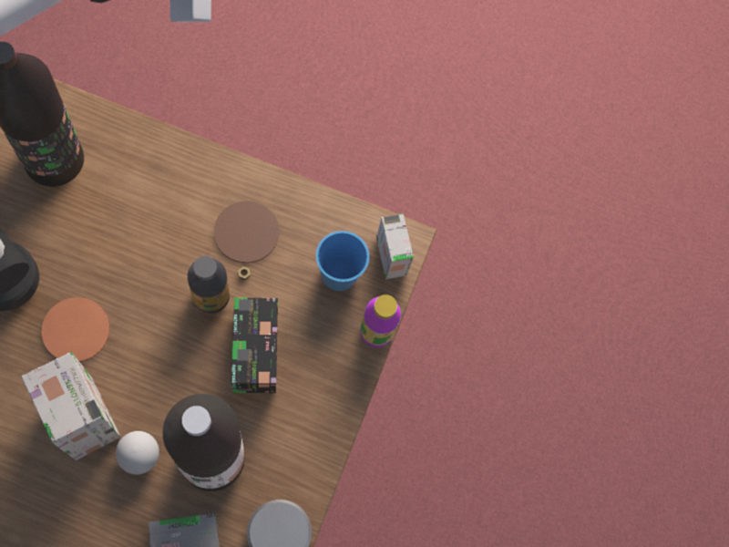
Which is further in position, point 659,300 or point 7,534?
point 659,300

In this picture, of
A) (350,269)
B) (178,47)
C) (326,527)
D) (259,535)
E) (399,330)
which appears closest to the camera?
(259,535)

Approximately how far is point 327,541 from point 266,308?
0.943 meters

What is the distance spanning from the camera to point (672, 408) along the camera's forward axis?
2.362 m

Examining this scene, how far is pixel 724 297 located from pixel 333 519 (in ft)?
3.446

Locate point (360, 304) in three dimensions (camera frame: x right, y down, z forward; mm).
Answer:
(-6, 45, 1511)

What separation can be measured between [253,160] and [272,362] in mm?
332

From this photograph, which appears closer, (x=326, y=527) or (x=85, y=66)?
(x=326, y=527)

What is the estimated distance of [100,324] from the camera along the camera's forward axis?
4.814ft

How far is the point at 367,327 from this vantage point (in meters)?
1.425

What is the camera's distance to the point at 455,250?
2.436 meters

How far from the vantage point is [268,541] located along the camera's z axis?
4.481ft

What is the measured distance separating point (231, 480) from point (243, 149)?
4.021 feet

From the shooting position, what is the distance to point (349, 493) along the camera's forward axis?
2247 millimetres

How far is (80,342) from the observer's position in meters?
1.457

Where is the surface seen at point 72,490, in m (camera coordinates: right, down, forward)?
(-0.391, 0.290, 1.400)

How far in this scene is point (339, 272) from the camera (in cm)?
151.9

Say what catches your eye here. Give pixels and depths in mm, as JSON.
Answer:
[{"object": "bottle", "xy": [205, 441], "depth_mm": 1159}, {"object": "cup", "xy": [342, 259], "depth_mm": 1525}, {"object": "box", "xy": [70, 407], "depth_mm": 1275}]
